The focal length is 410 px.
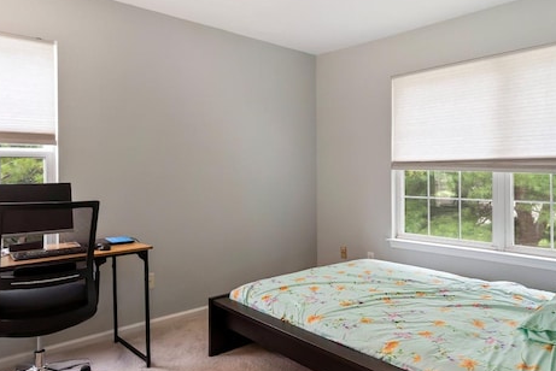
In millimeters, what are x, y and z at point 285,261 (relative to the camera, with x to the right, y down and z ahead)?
(77, 801, 4262)

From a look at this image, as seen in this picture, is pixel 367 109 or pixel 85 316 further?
pixel 367 109

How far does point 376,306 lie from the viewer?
236cm

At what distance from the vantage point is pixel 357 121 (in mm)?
4150

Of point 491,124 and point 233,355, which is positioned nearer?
point 233,355

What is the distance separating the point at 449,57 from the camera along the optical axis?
3.48m

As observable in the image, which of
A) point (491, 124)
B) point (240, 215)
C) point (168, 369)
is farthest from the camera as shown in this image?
point (240, 215)

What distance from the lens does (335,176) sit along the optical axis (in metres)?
4.36

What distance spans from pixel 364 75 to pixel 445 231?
1.68 metres

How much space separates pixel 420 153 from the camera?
3.69 m

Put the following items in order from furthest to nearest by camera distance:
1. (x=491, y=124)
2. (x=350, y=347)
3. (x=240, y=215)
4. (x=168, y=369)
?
(x=240, y=215) → (x=491, y=124) → (x=168, y=369) → (x=350, y=347)

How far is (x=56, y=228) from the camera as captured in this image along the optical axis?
7.63 ft

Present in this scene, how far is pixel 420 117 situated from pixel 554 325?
2.26 metres

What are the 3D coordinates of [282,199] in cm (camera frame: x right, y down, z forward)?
(5, 15, 424)

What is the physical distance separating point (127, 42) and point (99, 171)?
1005 mm

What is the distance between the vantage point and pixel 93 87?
3002mm

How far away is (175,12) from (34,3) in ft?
3.24

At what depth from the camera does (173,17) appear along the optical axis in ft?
11.2

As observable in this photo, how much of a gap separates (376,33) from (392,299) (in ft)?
8.11

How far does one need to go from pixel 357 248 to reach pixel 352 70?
180 centimetres

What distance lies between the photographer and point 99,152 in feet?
9.92

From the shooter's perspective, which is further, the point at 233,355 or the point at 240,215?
the point at 240,215

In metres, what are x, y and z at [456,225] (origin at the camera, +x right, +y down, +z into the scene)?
(1.55, 0.35, 3.55)
